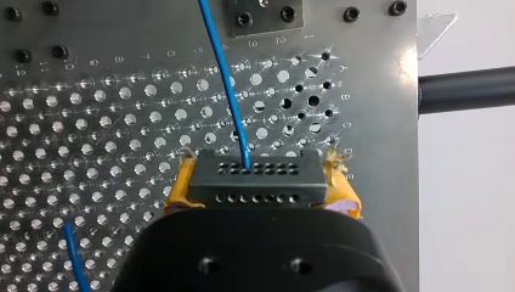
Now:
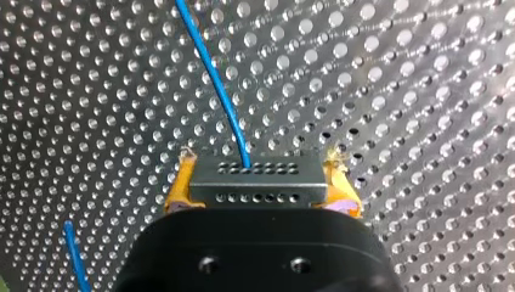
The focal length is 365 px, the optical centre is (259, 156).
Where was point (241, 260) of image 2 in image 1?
on the gripper
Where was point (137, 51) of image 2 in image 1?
out of view
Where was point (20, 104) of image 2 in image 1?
out of view
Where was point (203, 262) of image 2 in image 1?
on the gripper
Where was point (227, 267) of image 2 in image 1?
on the gripper
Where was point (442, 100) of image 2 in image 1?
out of view
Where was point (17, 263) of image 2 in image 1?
out of view
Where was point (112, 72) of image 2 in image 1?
out of view
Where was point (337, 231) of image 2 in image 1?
on the gripper
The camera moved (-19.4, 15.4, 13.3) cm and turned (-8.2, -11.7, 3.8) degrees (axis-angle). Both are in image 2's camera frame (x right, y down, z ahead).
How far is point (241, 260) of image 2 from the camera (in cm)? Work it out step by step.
Same point in image 1: it moves with the camera, so can't triangulate
Estimated depth ~ 7.5 cm
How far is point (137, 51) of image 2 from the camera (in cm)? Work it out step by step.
Same point in image 1: out of view, so can't triangulate
Estimated depth ~ 28.9 cm
